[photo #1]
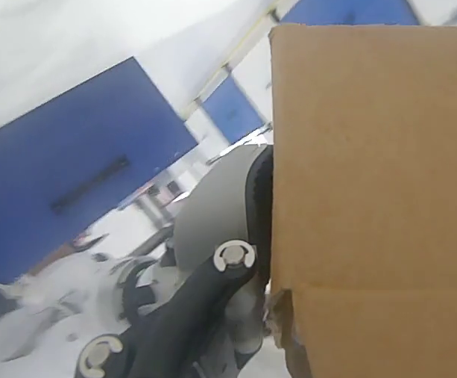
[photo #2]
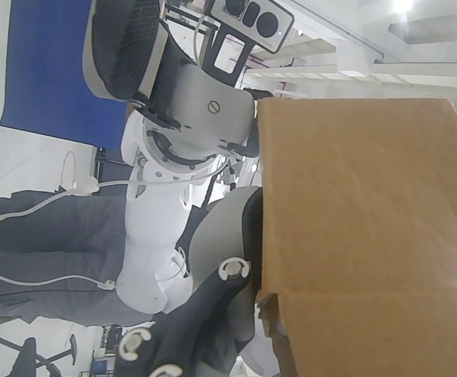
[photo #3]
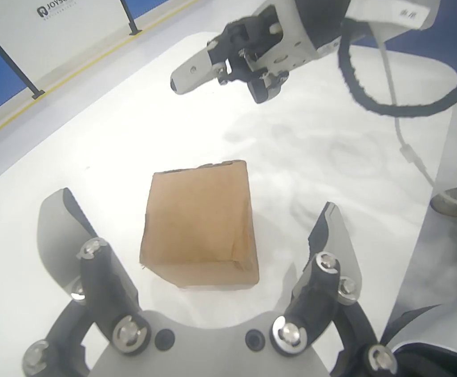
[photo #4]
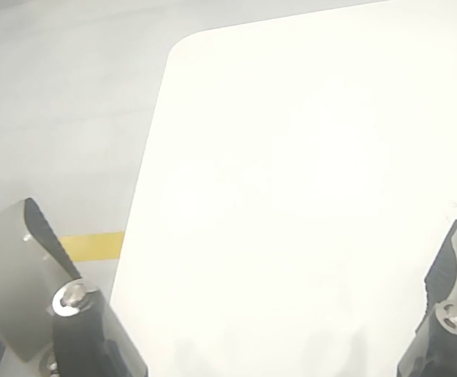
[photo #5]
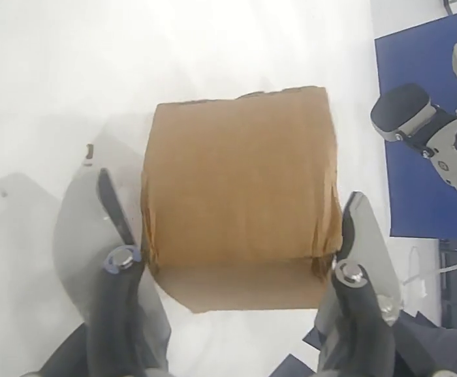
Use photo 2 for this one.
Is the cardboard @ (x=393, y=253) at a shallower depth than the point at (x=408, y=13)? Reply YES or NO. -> YES.
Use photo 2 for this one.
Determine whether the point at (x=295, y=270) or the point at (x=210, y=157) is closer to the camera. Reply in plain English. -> The nearer one is the point at (x=295, y=270).
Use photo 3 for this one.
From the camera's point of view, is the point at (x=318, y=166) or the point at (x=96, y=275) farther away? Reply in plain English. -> The point at (x=318, y=166).
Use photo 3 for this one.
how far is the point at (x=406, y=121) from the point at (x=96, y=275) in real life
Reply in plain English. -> I'd say 36.6 centimeters.
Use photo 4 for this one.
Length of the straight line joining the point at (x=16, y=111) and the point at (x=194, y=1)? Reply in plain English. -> I'd say 119.2 centimeters.
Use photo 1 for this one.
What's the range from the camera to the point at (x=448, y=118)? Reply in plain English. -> The depth is 8.1 centimeters.
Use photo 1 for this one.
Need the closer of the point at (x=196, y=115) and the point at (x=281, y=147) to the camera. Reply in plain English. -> Going with the point at (x=281, y=147).
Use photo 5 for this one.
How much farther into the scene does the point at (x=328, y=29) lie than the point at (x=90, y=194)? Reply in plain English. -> About 28.6 centimeters further away.
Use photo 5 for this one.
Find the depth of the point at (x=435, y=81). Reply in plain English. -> Somewhere near 52.4 centimeters.
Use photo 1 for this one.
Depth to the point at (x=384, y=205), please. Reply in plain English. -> It's 7.1 centimeters away.
